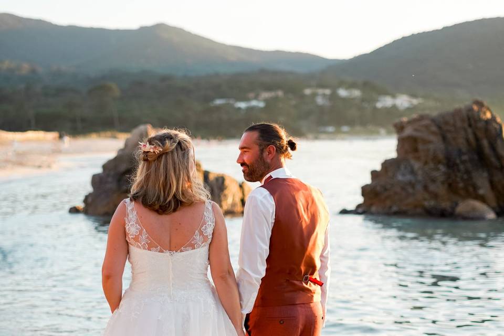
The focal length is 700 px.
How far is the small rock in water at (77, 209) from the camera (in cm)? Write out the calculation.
Endpoints: (68, 210), (84, 209)
Real size ≈ 38.9 cm
Size in the image = √((84 - 68)² + (210 - 209)²) = 16 px
Depth = focal length × real size / size in the image = 700 × 38.9 / 16 = 1701.9 cm
